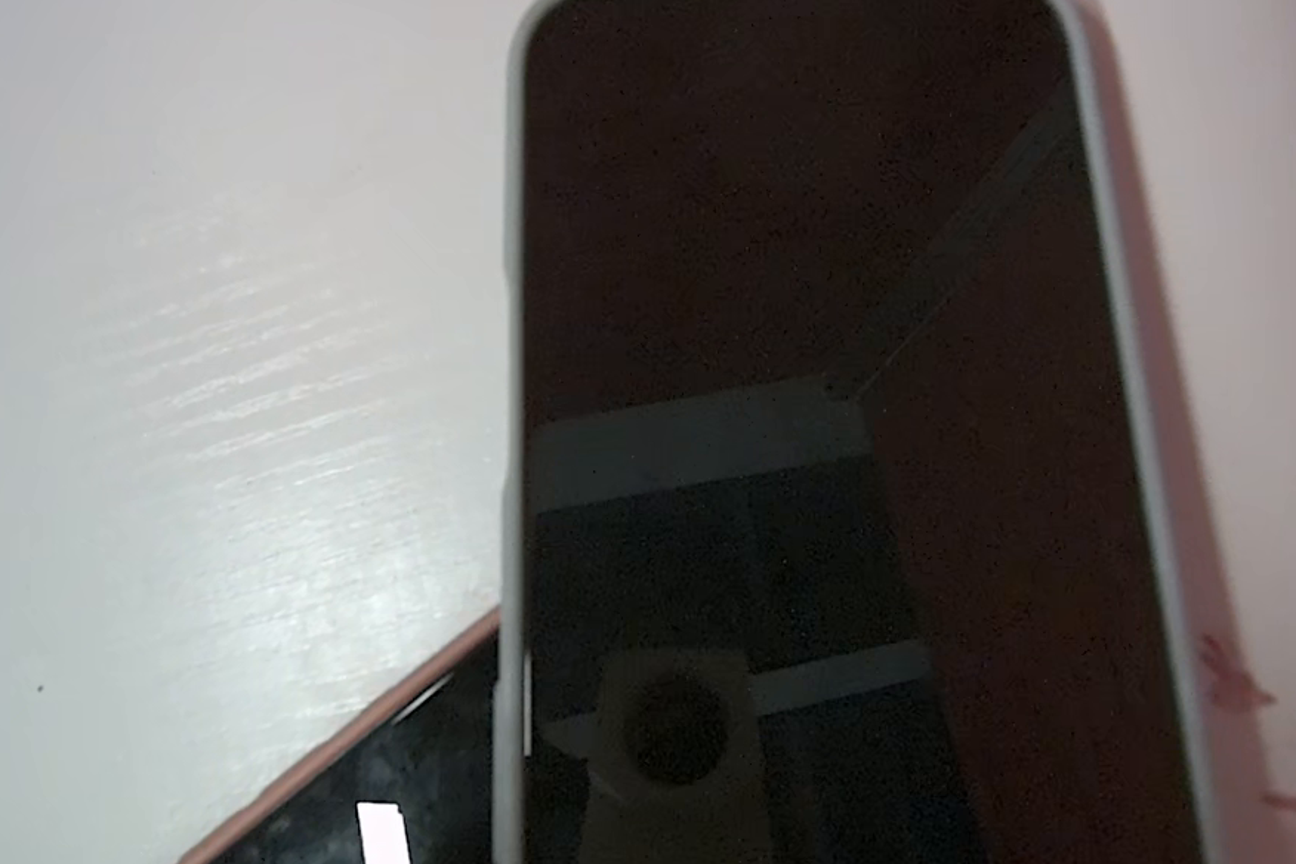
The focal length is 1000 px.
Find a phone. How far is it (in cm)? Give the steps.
Pixel: (845, 783)
Edge pixels: (505, 648), (1179, 648)
Span in pixels = 1179 - 505 = 674 px
Actual span ≈ 8.1 cm
Distance = focal length × actual span / span in pixels = 1000 × 8.1 / 674 = 12.0 cm
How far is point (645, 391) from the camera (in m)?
0.131
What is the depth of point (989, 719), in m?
0.117
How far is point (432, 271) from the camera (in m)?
0.152
